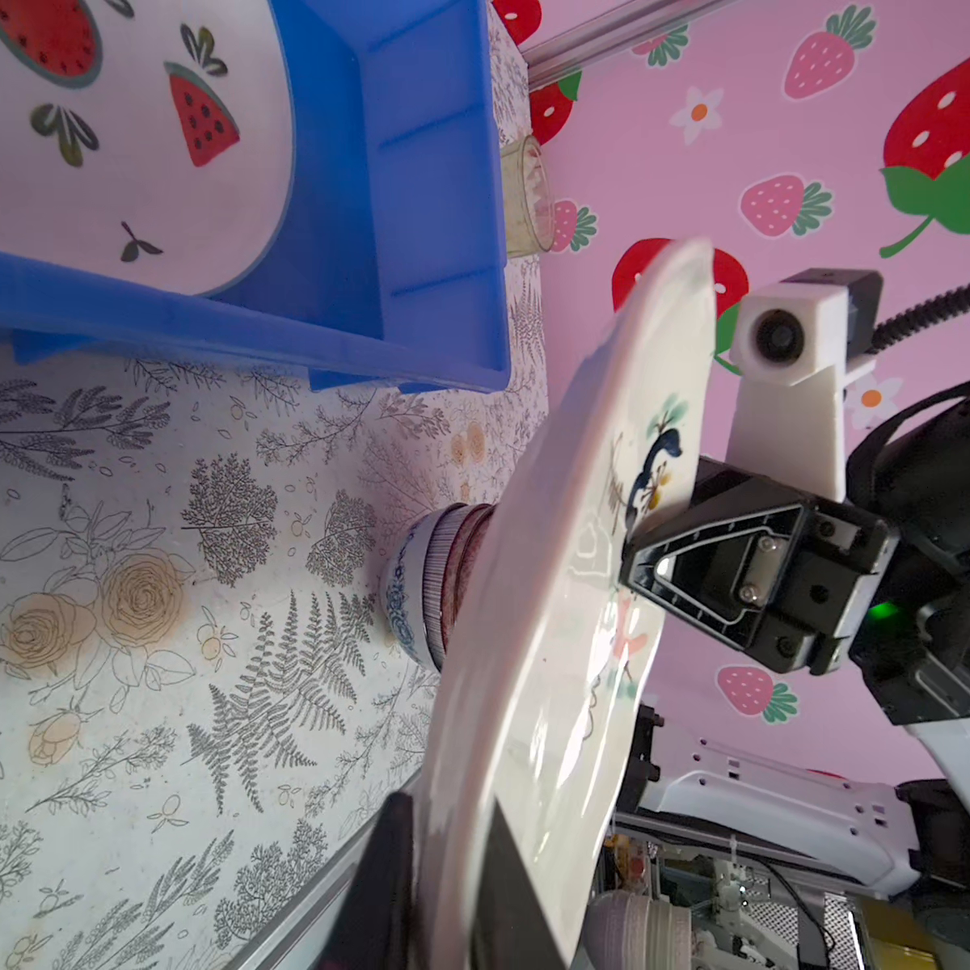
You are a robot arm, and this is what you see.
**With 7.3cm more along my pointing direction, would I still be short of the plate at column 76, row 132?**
yes

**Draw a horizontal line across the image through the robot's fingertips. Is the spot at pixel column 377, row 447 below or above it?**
above

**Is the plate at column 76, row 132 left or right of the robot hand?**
left

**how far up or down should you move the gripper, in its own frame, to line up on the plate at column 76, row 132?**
up 11.3cm

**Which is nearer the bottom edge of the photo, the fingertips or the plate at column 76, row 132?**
the fingertips

